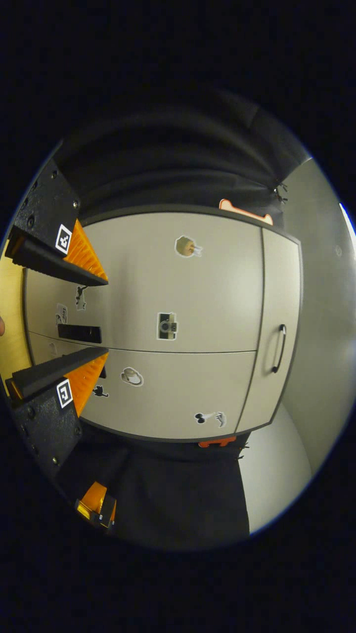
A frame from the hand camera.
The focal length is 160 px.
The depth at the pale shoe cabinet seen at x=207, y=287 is 243 mm.
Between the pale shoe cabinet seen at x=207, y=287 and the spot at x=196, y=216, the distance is 124 mm.
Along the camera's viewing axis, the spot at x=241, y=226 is 224 mm out.
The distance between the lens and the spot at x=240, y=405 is 274 mm.
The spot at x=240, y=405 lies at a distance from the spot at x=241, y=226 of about 353 mm.
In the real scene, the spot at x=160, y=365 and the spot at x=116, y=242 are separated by 235 mm, point to point.
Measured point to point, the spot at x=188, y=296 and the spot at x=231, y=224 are 157 mm apart.
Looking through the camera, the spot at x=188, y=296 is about 246 mm away.
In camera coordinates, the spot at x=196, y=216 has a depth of 226 mm.
